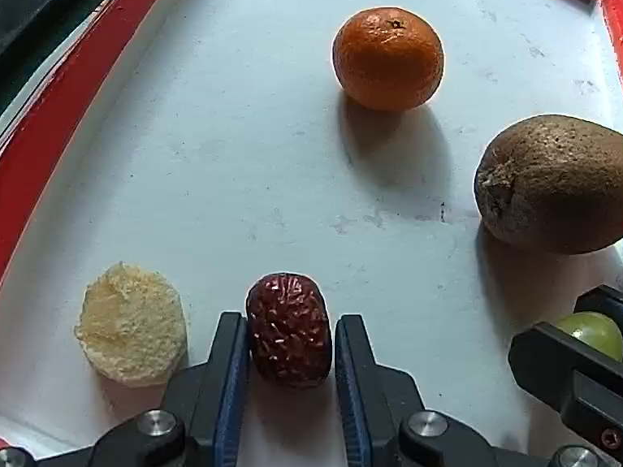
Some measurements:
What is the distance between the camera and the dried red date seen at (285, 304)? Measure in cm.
11.5
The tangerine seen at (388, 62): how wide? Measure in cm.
3.5
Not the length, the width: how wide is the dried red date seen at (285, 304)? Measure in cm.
1.8
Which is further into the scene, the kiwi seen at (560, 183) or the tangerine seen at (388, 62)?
tangerine
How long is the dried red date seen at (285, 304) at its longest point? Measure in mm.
28
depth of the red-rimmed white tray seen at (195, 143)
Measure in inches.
6.1
